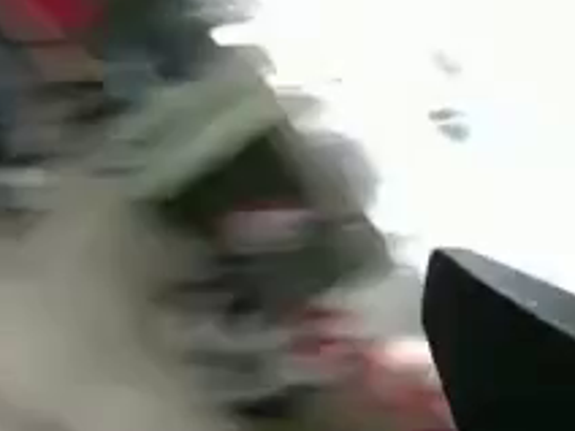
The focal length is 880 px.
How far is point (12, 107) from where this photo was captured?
3126 millimetres

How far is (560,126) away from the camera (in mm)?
3695

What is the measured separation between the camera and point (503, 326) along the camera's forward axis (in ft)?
0.322

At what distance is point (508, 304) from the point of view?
9.7 cm

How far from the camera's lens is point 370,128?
12.018 feet

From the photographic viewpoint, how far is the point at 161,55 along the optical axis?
11.153 ft

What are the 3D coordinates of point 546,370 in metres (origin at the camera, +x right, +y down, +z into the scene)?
(0.024, 0.014, 0.092)

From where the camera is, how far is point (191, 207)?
12.211ft

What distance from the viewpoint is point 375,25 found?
3.566 meters

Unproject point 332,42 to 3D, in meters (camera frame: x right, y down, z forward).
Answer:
(0.166, -0.693, 3.559)

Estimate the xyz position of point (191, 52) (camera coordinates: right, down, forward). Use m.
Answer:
(-0.382, -0.641, 3.429)

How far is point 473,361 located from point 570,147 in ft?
12.384

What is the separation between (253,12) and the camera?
3.487 m
